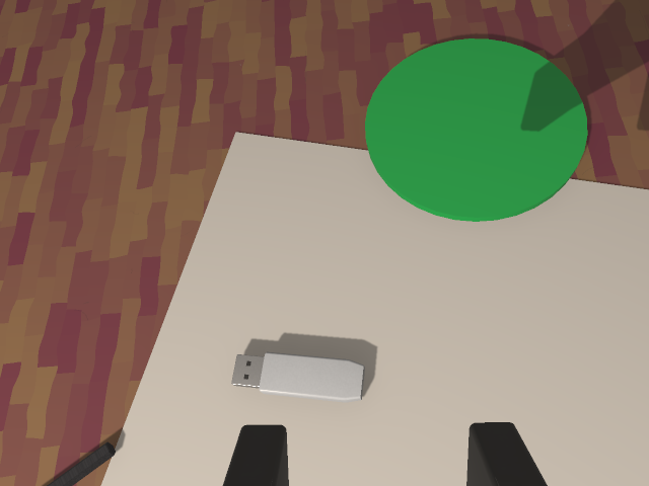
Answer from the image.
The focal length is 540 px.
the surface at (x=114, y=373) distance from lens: 0.232 m
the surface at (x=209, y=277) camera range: 0.243 m
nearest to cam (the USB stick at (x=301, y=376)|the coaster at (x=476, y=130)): The USB stick
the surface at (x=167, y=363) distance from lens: 0.229 m
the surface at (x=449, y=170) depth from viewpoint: 0.243 m
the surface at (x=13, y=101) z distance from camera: 0.307 m
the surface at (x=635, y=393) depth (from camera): 0.197 m
